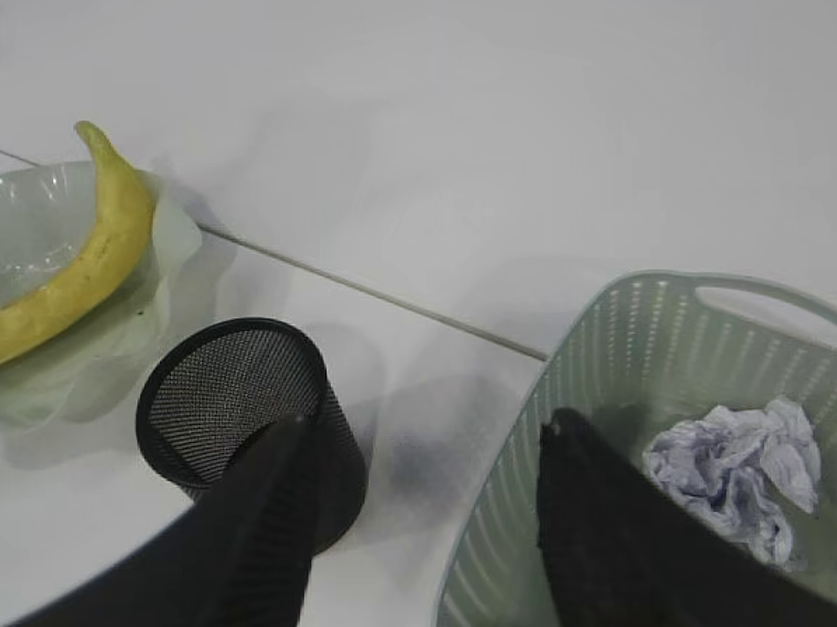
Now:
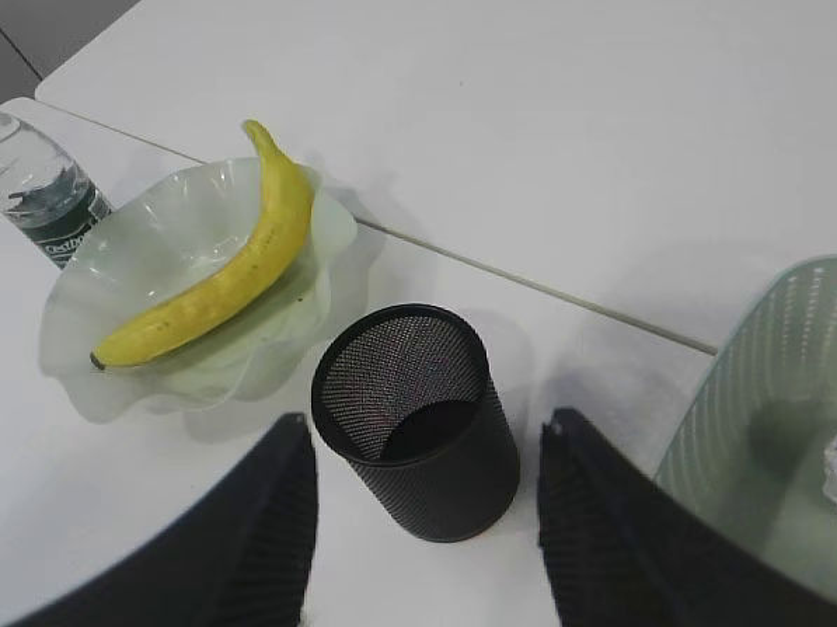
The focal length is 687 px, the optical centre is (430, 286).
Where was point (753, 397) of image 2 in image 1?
[584, 404]
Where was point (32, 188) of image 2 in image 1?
out of view
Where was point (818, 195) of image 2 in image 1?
[646, 214]
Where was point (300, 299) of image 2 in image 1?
[141, 312]
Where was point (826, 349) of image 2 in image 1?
[648, 357]
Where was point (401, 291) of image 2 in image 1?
[252, 303]
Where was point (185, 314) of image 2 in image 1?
[6, 330]
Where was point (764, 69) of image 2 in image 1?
[603, 95]
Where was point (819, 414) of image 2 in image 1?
[643, 418]
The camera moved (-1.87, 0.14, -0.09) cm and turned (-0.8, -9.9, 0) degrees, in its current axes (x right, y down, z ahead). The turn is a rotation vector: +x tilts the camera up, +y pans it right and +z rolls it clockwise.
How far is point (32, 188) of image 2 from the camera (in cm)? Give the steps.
Same point in image 1: out of view, so can't triangulate
Estimated depth ≈ 48.6 cm
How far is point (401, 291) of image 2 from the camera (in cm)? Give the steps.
Same point in image 1: (252, 303)
Lens distortion: small
Corrected for the turn = (252, 303) rotated by (0.8, 9.9, 0) degrees = (374, 293)
Disparity in x = 374 − 401 = -27 px
Pixels from centre = 374 − 430 = -56 px
Depth = (focal length × move right − pixels from centre × move ahead) / disparity = (687 × (-1.87) − (-56) × (-0.09)) / (-27) = (-1284.69 − 5.04) / (-27) = -1289.73 / (-27) = 47.8 cm
